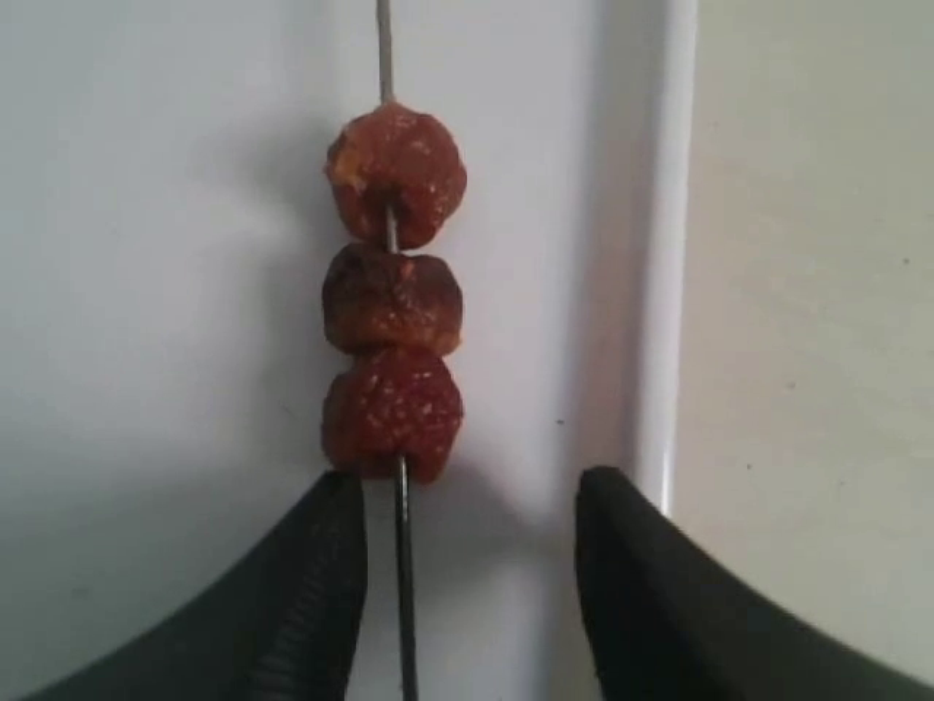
Turning the photo upside down by flipping it top to bottom, on which side would the white tray at (170, 240) appear, left or right? -> left
If something struck the white tray at (170, 240) on its left as seen in the photo, would the white tray at (170, 240) move toward the edge or the middle of the frame? -> the middle
